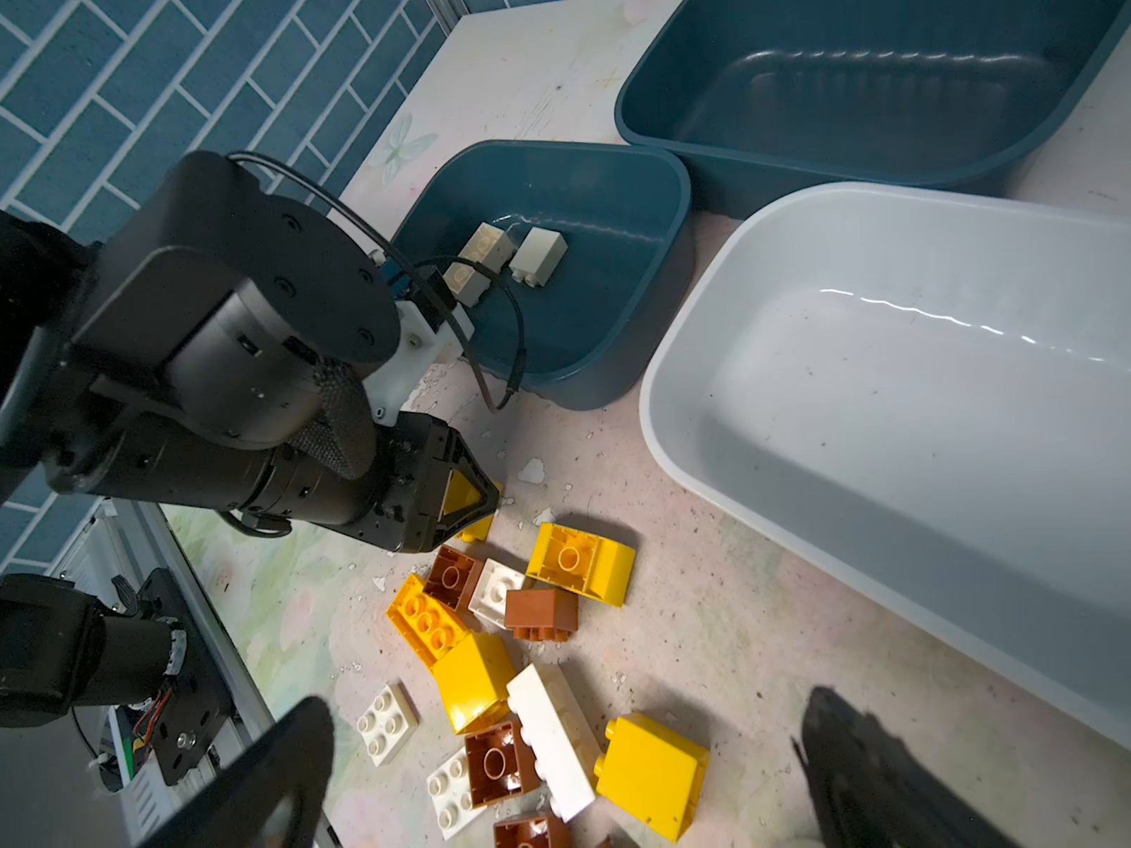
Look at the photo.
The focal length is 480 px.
Would pulling the white tub at (936, 384) to the right bring it closer to the centre of the photo?
[A] yes
[B] no
B
Which half of the picture (right or left) would you mask so that the part of the white tub at (936, 384) disappears?
[A] right
[B] left
A
